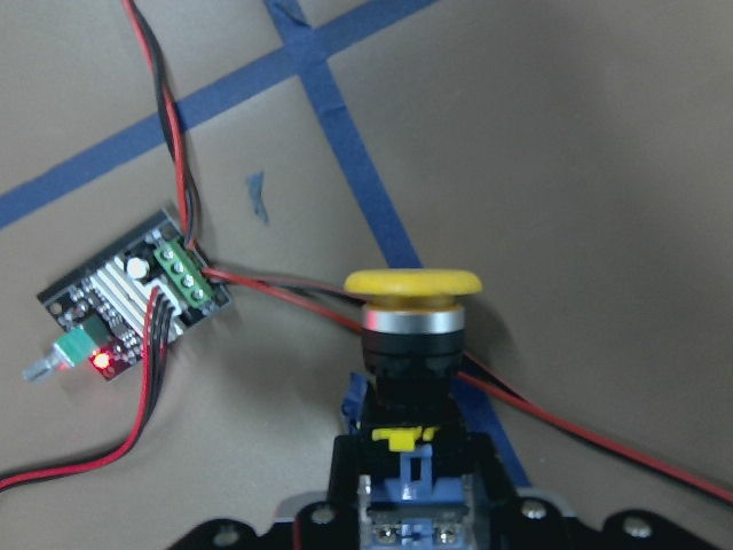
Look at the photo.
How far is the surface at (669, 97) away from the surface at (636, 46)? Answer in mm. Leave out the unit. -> 20
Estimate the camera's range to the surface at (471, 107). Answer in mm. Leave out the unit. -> 173
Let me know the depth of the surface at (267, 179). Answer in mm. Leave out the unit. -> 175
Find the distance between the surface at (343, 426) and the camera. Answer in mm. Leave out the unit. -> 177
